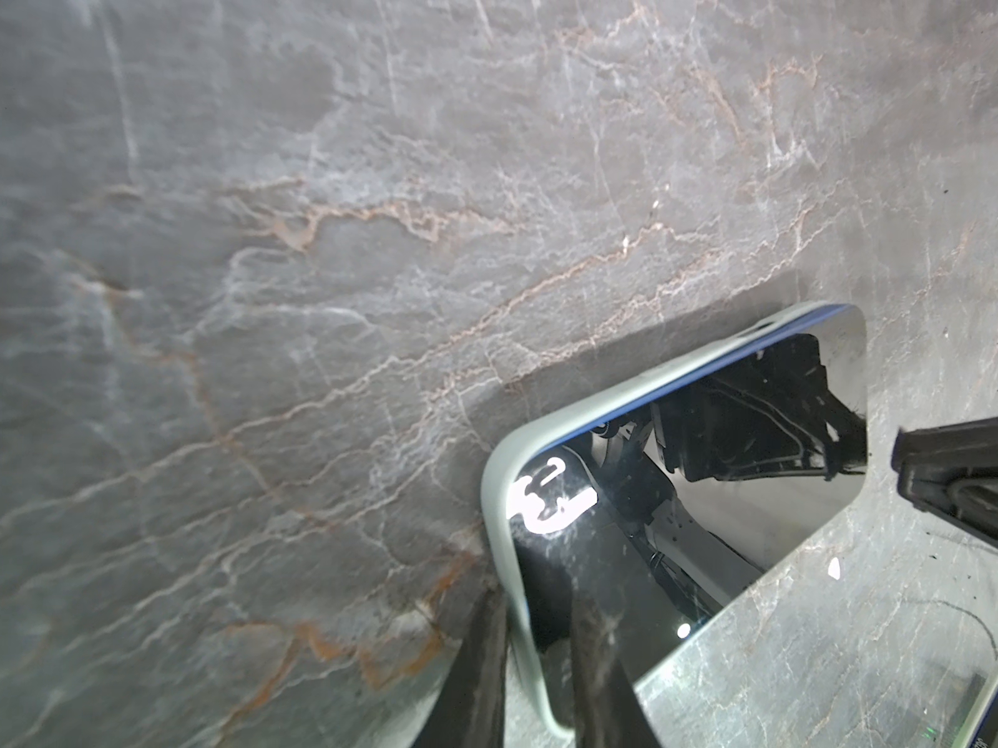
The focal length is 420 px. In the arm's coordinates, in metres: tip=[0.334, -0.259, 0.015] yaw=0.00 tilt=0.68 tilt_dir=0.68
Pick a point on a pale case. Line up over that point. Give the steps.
Pale case: pixel (494, 493)
Spot straight below the gripper: (531, 611)
Gap right in the image ≈ -0.009 m
Gap up in the image ≈ 0.027 m
Image right, in the arm's axes = (cos(yaw), sin(yaw)) = (cos(0.00), sin(0.00)) = (1.000, 0.000)
Image up, in the arm's axes = (-sin(yaw), cos(yaw)) = (0.000, 1.000)
Move = gap right × image right + gap up × image up = -0.009 × (1.000, 0.000) + 0.027 × (0.000, 1.000) = (-0.009, 0.027) m
Target = tip + move = (0.334, -0.259) + (-0.009, 0.027) = (0.325, -0.232) m
Length of the move = √((-0.009)² + 0.027²) = 0.028 m
Lined up before moving (within 0.02 m)? 0.028 ≥ 0.02, so no
